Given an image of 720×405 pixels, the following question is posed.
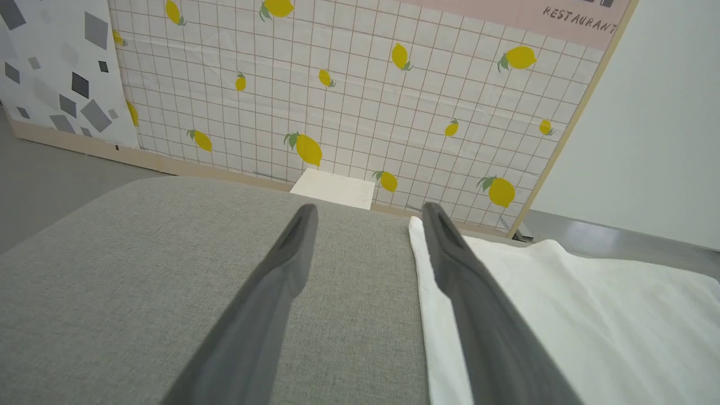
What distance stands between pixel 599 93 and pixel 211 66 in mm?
1154

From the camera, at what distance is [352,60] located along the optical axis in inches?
28.27

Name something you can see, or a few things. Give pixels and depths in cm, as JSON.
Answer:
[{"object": "lemon-print panel", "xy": [365, 102], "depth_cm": 76.7}, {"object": "white box", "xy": [335, 188], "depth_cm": 81.6}]

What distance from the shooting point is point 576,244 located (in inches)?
42.82

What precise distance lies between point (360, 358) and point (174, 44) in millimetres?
933

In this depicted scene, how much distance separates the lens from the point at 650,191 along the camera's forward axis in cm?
94.5

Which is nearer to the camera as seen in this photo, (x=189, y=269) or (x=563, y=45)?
(x=189, y=269)

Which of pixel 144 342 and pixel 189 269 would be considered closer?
pixel 144 342

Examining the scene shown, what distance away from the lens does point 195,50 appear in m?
0.755

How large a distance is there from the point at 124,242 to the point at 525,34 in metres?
0.842

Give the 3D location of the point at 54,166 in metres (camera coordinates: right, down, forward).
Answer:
(-1.076, -0.092, 0.924)

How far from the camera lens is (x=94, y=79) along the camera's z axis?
0.830m

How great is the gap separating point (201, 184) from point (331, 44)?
52.6 cm

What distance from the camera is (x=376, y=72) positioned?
28.58 inches

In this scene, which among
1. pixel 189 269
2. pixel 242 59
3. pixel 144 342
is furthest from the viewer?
pixel 242 59

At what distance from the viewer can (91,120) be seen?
92.0 cm

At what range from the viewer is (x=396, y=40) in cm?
68.3

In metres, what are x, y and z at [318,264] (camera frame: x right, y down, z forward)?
(-0.036, 0.065, 0.250)
